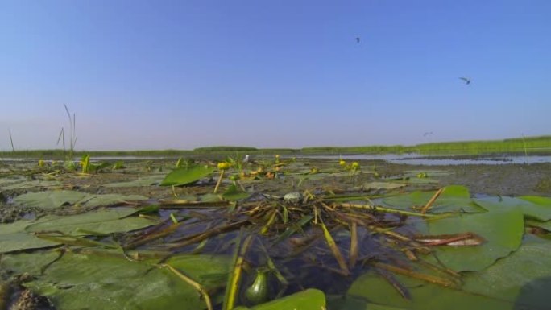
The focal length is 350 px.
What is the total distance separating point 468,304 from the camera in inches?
58.3

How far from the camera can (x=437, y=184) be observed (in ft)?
17.3

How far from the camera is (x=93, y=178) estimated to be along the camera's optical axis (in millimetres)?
6930

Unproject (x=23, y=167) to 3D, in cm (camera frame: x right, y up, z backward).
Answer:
(-770, -37, -1063)

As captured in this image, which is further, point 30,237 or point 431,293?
point 30,237

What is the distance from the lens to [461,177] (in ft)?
21.2

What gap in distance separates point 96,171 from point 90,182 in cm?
191

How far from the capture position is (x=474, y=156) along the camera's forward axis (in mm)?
15711

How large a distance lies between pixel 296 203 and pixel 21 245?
2.04 meters

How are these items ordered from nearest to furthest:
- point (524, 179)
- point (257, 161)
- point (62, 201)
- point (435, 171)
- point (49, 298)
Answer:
point (49, 298), point (62, 201), point (524, 179), point (435, 171), point (257, 161)

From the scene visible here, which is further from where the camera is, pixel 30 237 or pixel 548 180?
pixel 548 180

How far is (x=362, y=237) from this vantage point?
8.48ft

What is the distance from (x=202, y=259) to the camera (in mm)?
1937

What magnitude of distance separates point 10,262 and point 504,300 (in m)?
2.54

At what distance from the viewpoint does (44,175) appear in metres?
7.23

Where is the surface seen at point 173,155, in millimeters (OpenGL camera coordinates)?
(-7921, -63, -27031)

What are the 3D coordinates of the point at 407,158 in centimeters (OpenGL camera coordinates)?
(612, -15, -1617)

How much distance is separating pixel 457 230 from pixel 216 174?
607cm

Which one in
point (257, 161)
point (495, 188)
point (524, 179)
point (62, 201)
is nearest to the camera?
point (62, 201)

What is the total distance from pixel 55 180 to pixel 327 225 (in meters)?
5.80

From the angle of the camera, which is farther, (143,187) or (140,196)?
(143,187)

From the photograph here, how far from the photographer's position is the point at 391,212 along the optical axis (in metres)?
3.17

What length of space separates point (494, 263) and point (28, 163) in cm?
1515
